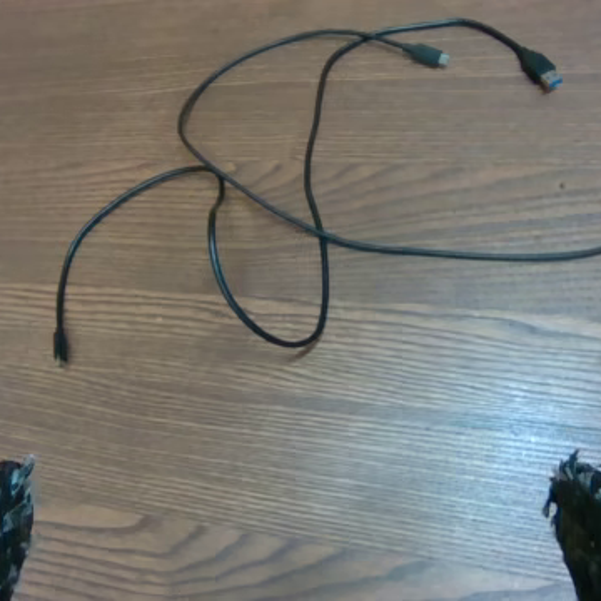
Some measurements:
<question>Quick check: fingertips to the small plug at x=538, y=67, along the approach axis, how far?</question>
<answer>~16 in</answer>
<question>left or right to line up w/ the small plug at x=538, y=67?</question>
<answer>right</answer>
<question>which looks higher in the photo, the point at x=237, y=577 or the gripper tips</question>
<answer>the gripper tips</answer>
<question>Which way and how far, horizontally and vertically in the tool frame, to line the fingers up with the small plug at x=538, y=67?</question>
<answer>right by 8 in / up by 2 in</answer>
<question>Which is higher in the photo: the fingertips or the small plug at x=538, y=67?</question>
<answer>the small plug at x=538, y=67</answer>
